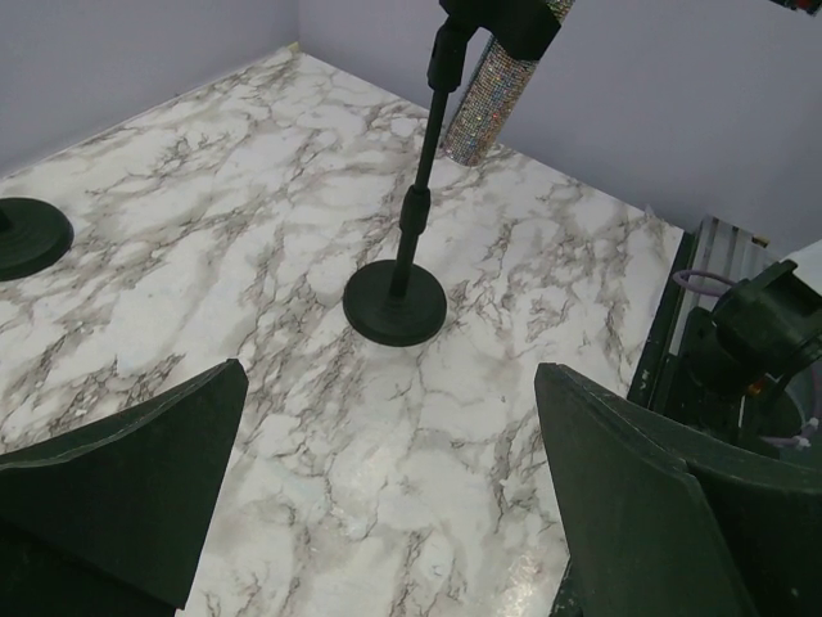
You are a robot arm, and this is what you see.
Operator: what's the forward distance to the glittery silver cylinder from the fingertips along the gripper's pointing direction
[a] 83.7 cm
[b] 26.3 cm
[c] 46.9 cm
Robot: [b]
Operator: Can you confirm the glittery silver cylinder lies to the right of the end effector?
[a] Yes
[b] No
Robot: [a]
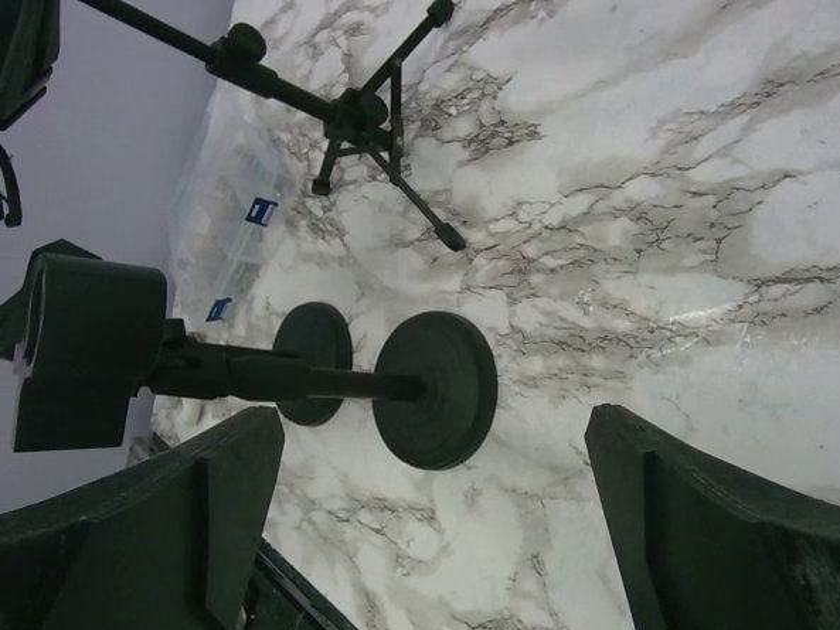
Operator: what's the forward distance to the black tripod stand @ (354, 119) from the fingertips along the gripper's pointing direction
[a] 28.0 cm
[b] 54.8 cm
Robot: [a]
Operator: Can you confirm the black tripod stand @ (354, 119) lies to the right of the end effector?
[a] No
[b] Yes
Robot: [a]
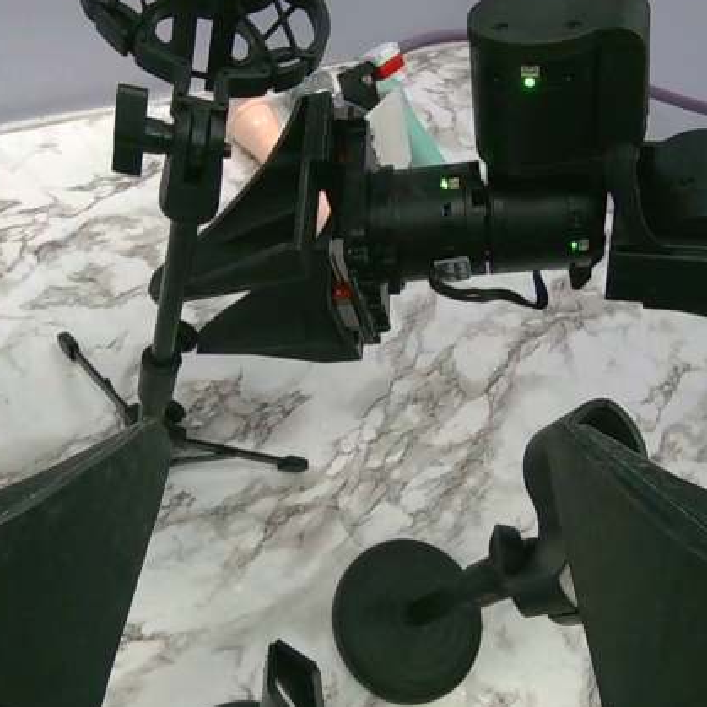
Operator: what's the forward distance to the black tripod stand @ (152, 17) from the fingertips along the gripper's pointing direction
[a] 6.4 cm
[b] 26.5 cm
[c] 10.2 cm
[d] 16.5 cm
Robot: [d]
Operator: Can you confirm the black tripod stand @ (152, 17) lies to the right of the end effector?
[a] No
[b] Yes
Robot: [a]
